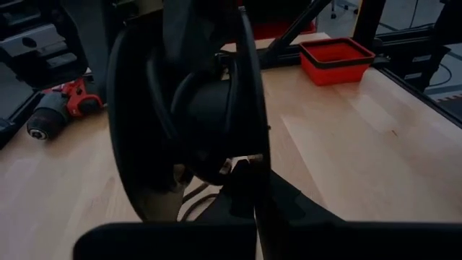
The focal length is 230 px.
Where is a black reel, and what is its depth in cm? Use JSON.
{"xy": [188, 123], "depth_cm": 9.3}
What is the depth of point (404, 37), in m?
0.558
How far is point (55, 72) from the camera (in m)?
0.150
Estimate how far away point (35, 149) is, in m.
0.378
